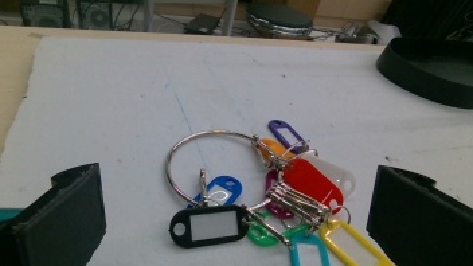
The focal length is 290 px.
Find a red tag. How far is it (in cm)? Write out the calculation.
Pixel: (304, 178)
Edge pixels: (286, 165), (342, 202)
Span in the image = sqrt((342 - 286)^2 + (202 - 165)^2) = 67 px
True span ≈ 4.7 cm
Depth = focal length * true span / span in the image = 290 * 4.7 / 67 = 20.3 cm
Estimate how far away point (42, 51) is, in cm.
30.7
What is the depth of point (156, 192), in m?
0.192
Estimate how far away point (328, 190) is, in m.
0.203
